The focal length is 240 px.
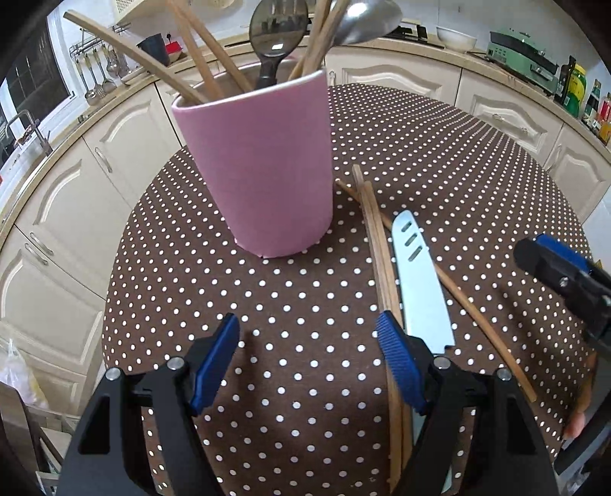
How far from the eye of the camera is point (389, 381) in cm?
10.8

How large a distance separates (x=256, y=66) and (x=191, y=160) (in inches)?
6.70

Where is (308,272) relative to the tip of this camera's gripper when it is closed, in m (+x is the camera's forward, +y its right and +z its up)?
(0.018, 0.001, 0.023)

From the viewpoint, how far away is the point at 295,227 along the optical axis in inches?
5.46

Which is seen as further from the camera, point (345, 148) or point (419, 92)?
point (419, 92)

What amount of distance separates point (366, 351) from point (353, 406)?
3.2cm

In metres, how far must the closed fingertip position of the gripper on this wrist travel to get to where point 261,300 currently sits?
0.031

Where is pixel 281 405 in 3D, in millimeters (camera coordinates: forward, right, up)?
(106, -14, -80)

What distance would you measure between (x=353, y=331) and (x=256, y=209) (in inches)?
3.35

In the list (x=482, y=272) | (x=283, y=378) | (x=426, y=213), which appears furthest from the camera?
(x=426, y=213)

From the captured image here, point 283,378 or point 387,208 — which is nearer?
point 283,378

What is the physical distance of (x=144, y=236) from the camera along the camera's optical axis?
7.20 inches

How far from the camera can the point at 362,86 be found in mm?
335

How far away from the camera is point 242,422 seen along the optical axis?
10.1 centimetres

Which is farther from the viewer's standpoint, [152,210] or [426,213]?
[152,210]

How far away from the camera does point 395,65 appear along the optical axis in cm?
46.4

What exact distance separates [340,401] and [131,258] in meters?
0.203

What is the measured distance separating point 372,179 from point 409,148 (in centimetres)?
7.5

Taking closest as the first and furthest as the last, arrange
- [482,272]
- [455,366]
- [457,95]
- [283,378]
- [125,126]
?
[455,366], [283,378], [482,272], [457,95], [125,126]

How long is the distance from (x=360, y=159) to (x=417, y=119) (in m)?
0.142

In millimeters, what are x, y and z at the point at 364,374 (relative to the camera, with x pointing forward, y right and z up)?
(112, 30, -64)

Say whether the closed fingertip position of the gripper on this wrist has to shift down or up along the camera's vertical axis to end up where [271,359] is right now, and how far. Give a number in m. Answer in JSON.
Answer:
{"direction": "down", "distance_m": 0.023}

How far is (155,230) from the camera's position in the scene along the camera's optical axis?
184 mm

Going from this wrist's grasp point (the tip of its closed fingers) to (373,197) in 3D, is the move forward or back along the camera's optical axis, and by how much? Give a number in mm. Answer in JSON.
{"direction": "forward", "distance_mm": 38}

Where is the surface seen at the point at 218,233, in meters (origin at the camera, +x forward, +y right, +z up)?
(0.173, -0.069, 0.017)

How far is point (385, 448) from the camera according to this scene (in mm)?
87

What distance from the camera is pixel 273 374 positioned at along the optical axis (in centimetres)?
11.6
